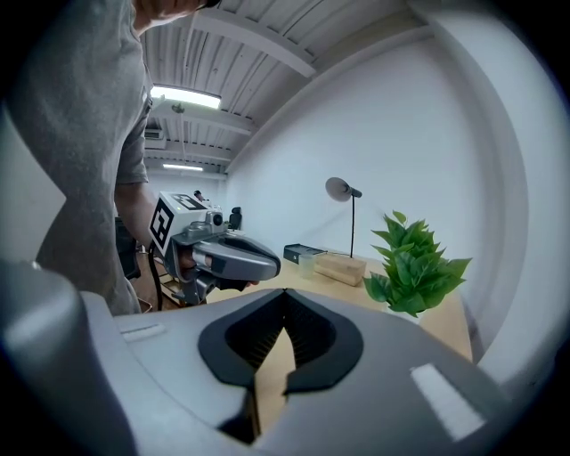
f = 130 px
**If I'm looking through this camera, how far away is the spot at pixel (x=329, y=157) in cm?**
111

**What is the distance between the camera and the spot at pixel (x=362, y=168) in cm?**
88

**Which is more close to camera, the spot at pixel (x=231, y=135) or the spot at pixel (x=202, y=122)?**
spot at pixel (x=202, y=122)

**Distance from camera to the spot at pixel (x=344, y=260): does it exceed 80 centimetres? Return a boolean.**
False

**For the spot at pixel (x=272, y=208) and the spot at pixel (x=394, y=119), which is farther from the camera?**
spot at pixel (x=272, y=208)

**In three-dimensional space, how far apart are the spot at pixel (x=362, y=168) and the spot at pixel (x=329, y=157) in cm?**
35

